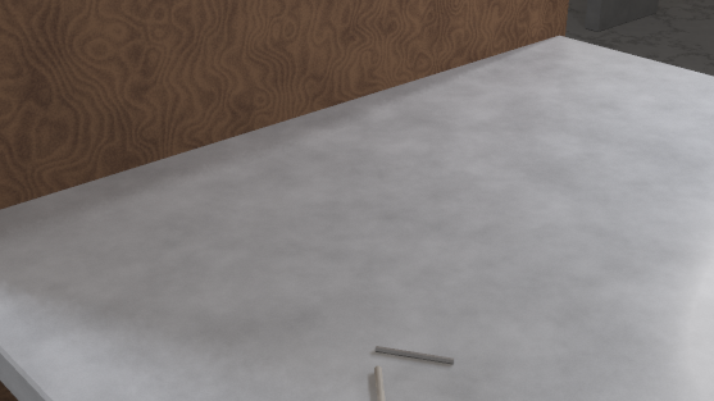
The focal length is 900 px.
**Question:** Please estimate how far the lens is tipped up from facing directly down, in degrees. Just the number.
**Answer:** 63

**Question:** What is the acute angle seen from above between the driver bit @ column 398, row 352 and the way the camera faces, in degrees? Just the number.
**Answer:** 74

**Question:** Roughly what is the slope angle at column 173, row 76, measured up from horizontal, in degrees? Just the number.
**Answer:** 90

